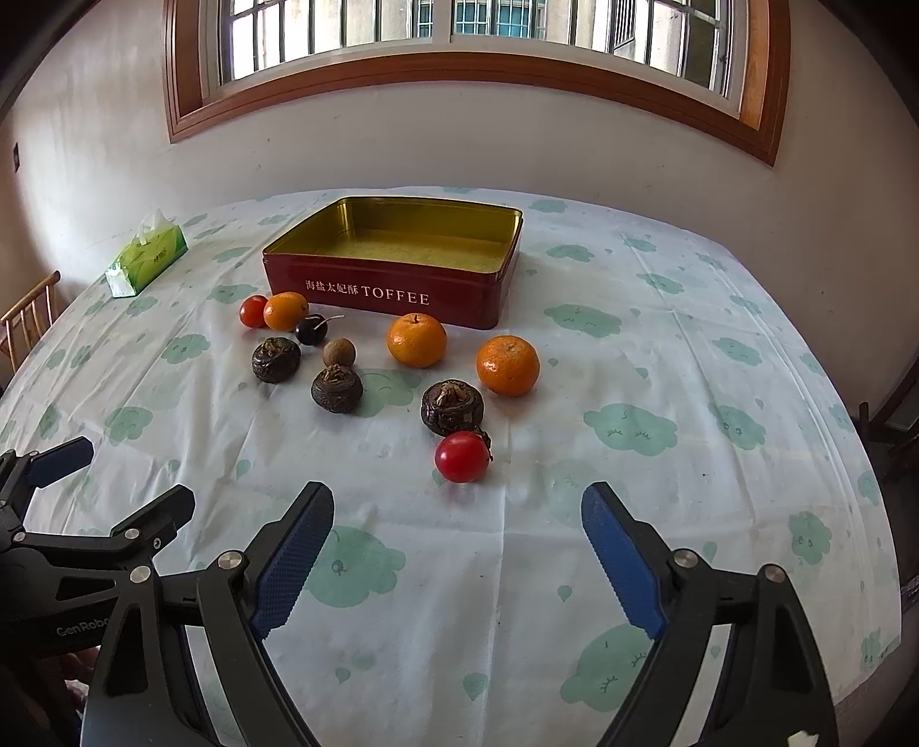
For a robot that picked up the dark round fruit located at 275,359, which way would it carry it to reach the small red tomato located at 460,457, left or right in the frame?
1) left
2) right
Answer: 2
Quick check: is the small red tomato located at 460,457 more than 1 centimeter wide?
1) Yes
2) No
Answer: 1
